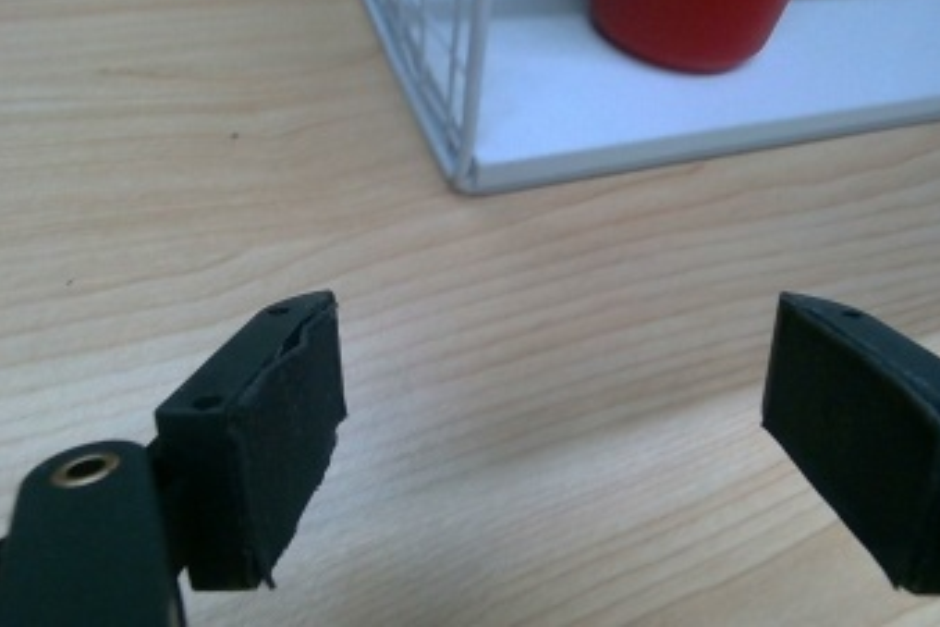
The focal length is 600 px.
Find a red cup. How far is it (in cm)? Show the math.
Location: (686, 12)
Endpoints: (592, 16), (777, 16)
Size in pixels = 777 - 592 = 185 px
Actual size ~ 6.5 cm
Depth = focal length * actual size / size in pixels = 600 * 6.5 / 185 = 21.1 cm
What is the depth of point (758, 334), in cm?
17.3
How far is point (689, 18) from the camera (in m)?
0.204
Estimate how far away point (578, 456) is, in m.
0.144
